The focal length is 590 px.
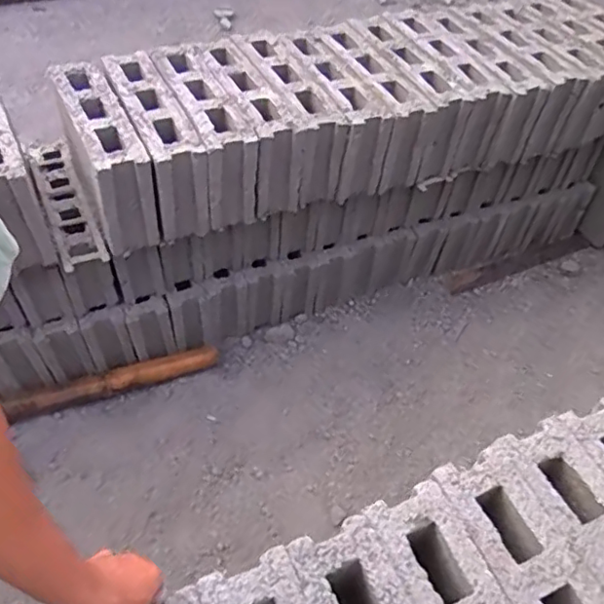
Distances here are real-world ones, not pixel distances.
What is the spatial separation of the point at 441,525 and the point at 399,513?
0.156ft

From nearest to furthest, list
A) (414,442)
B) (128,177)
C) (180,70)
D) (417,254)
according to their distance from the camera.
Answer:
(128,177) → (180,70) → (414,442) → (417,254)

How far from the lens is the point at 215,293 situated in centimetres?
139.8

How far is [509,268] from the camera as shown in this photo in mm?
1780

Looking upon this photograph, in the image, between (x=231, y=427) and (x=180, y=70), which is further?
(x=231, y=427)

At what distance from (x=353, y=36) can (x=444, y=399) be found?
0.907 m

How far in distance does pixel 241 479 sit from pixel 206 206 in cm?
60.9

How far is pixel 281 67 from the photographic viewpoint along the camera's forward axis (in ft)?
4.160

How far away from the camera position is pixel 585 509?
2.244 feet

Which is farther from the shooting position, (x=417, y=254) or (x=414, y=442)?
(x=417, y=254)

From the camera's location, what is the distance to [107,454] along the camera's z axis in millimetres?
1335

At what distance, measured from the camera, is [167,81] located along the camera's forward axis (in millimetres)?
1202

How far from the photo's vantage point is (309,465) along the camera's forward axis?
53.55 inches

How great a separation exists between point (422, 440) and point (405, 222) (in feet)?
1.807

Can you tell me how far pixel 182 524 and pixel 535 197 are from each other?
1.246 meters

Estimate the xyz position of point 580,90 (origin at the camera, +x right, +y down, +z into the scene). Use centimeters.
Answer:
(64.8, -49.4, 136.9)

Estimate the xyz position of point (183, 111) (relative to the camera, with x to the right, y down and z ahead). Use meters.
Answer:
(-0.229, -0.368, 1.135)

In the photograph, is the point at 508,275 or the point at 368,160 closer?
the point at 368,160

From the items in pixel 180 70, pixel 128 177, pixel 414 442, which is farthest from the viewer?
pixel 414 442

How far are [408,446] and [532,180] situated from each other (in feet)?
2.599

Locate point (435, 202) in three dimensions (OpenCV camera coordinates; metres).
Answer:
(0.342, -0.255, 1.501)

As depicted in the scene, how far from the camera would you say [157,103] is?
1.162m

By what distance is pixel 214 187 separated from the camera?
1.130 m
